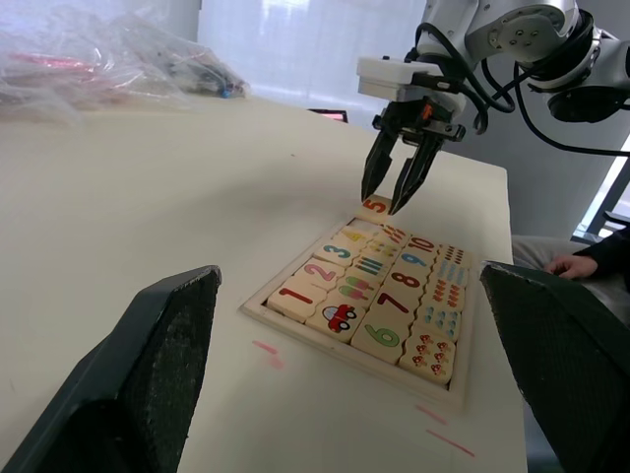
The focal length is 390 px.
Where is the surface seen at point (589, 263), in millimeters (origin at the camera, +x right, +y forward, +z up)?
(704, 982, -73)

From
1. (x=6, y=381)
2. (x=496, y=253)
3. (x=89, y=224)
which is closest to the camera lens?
(x=6, y=381)

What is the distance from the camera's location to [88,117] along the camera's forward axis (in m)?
0.49

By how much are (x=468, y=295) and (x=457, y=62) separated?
0.20 meters

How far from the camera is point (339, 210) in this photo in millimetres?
389

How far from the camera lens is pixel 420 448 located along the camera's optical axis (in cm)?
16.7

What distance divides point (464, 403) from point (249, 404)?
0.11 metres

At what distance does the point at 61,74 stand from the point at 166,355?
53.2 centimetres

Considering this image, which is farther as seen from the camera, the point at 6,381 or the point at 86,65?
the point at 86,65

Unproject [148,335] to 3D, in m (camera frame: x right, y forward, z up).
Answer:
(-0.027, 0.063, -0.016)

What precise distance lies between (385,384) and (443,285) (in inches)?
4.74

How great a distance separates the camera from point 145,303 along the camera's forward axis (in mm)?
71

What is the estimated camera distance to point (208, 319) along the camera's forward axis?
93 millimetres

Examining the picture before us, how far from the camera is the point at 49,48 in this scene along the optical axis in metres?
0.47

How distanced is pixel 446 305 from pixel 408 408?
10.0 centimetres

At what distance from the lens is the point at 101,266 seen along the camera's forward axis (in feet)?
0.75

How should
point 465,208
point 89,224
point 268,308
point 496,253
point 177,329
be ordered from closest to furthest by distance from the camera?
point 177,329, point 268,308, point 89,224, point 496,253, point 465,208

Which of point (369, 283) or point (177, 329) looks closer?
point (177, 329)

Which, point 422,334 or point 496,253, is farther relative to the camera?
point 496,253

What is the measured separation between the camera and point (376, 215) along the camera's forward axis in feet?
1.31

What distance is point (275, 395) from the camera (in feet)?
0.57

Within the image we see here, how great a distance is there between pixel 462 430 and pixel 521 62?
0.35m

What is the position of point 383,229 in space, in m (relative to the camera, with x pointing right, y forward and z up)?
(0.064, 0.365, 0.006)
